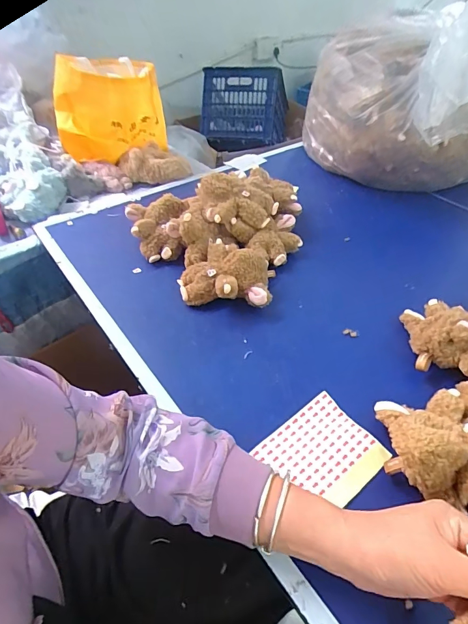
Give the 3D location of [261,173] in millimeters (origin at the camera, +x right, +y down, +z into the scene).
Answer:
(50, -255, 686)

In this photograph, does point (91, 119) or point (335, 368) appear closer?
point (335, 368)

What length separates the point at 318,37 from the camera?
1.886 meters

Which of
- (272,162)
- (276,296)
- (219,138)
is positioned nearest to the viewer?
(276,296)

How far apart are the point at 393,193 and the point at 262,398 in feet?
1.949

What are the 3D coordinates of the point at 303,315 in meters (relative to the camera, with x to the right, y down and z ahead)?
(0.104, 0.005, 0.556)

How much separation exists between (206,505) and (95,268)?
448 millimetres

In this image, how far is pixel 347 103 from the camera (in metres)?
0.758

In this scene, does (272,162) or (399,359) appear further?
(272,162)

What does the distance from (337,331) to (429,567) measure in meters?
0.318

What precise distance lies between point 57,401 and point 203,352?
232 millimetres

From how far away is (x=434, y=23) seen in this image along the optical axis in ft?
2.238

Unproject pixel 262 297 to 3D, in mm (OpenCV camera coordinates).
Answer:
(41, -20, 537)

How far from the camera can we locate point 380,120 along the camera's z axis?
0.701m

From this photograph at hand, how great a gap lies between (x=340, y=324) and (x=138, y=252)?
0.350 m

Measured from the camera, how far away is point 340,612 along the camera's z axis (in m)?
0.310

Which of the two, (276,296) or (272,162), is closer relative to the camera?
(276,296)

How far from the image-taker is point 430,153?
2.296 ft

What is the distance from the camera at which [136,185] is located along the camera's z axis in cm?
85.3

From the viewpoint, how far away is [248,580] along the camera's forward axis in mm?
408

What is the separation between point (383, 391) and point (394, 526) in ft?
0.684

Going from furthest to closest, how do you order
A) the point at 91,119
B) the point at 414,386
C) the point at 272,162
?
the point at 272,162
the point at 91,119
the point at 414,386

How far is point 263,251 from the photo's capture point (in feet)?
2.022
